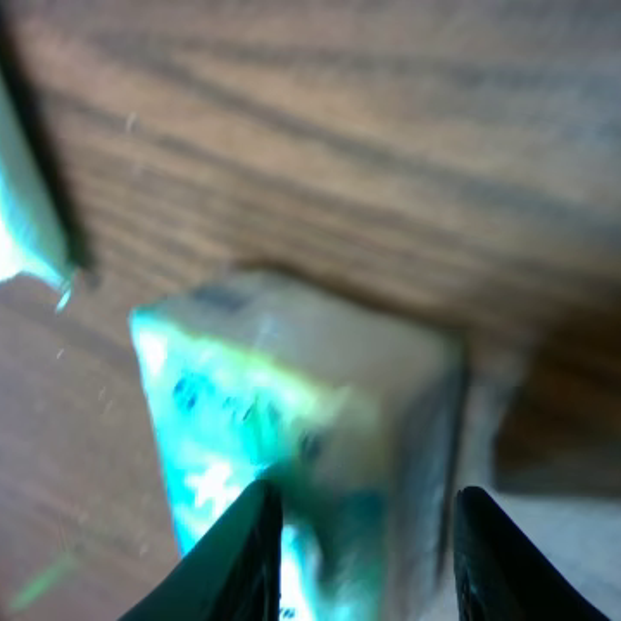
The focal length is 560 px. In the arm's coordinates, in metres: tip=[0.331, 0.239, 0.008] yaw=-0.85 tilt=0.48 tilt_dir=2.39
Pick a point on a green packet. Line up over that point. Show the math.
Green packet: pixel (302, 387)
Spot straight below the gripper: (381, 513)
Gap right in the image ≈ -0.010 m
Gap up in the image ≈ 0.027 m
Image right, in the arm's axes = (cos(yaw), sin(yaw)) = (cos(-0.85), sin(-0.85)) = (0.660, -0.751)
Image up, in the arm's axes = (-sin(yaw), cos(yaw)) = (0.751, 0.660)
Move = gap right × image right + gap up × image up = -0.010 × (0.660, -0.751) + 0.027 × (0.751, 0.660) = (0.014, 0.025) m
Target = tip + move = (0.331, 0.239) + (0.014, 0.025) = (0.345, 0.264) m
Distance to move = √(0.014² + 0.025²) = 0.029 m
Already lined up (within 0.02 m)? 0.029 ≥ 0.02, so no
